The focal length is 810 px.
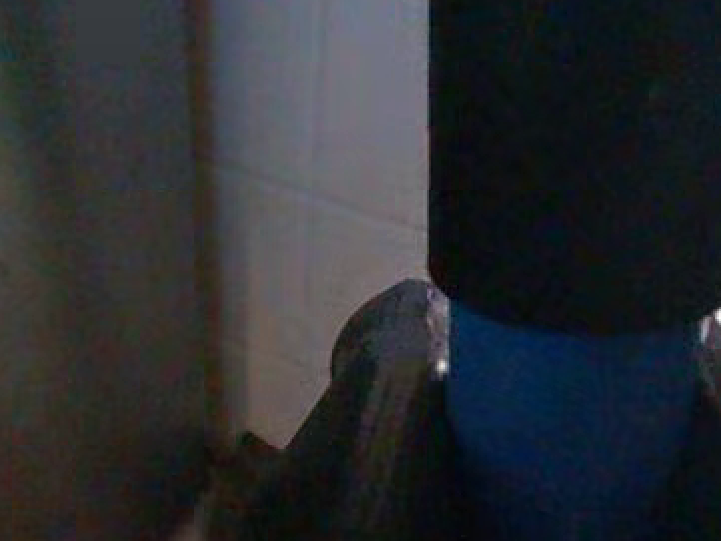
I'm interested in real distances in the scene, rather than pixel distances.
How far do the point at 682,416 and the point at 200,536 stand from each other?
1.06 metres

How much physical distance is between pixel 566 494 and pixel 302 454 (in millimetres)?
22

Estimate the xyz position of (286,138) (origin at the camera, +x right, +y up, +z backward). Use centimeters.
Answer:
(-7.8, 14.3, -89.4)

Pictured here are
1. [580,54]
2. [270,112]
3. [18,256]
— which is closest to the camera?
[580,54]

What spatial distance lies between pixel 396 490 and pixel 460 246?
0.02 metres

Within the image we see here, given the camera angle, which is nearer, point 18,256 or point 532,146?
point 532,146

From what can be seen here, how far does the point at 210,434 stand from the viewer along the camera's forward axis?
1110 millimetres

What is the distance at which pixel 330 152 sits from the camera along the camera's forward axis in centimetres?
87.4

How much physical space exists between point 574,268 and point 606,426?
1.4cm

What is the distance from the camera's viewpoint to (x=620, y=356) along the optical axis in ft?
0.20

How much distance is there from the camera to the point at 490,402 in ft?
0.21

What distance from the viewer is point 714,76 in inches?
2.15

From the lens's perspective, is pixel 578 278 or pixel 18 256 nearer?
pixel 578 278

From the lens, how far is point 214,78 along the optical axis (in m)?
0.90

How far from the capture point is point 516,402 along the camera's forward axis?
0.207 feet

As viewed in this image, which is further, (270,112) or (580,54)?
(270,112)

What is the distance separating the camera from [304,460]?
64 millimetres

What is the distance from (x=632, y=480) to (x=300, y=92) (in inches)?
32.60

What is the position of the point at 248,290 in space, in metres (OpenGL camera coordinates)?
(-0.133, -0.025, -1.005)

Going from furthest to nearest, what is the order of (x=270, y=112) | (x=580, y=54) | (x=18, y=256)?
(x=270, y=112), (x=18, y=256), (x=580, y=54)

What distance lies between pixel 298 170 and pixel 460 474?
845 mm

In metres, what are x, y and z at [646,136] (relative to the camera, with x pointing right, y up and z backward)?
(0.020, 0.009, -0.055)

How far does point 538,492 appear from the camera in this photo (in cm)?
6.6
